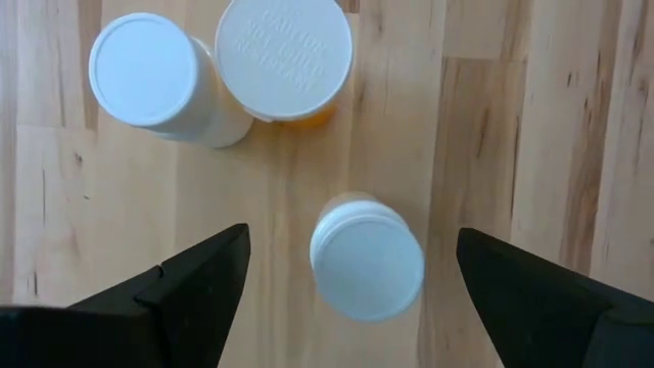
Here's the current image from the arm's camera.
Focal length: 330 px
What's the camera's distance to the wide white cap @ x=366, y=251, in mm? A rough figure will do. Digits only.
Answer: 104
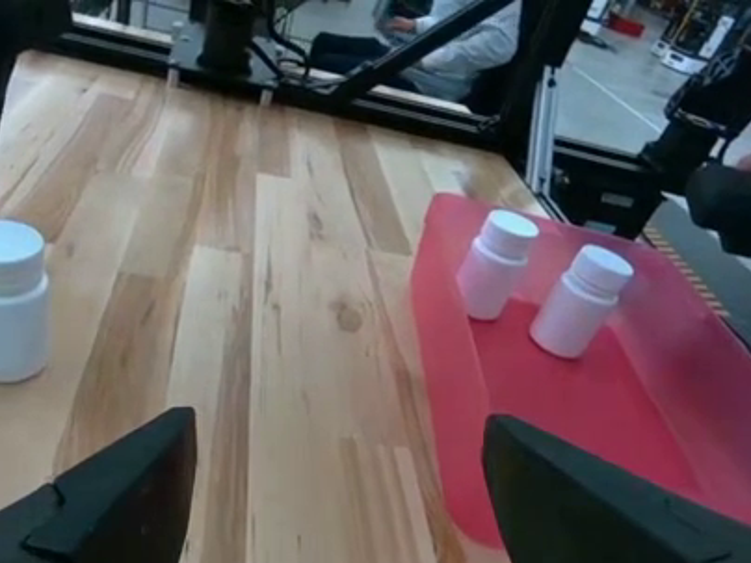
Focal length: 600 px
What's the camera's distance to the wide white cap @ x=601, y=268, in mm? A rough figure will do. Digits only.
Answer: 389
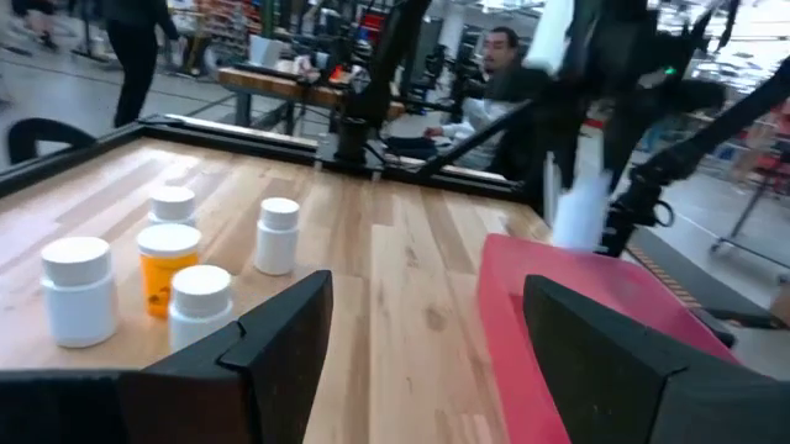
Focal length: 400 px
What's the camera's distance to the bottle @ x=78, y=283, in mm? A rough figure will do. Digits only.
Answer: 262
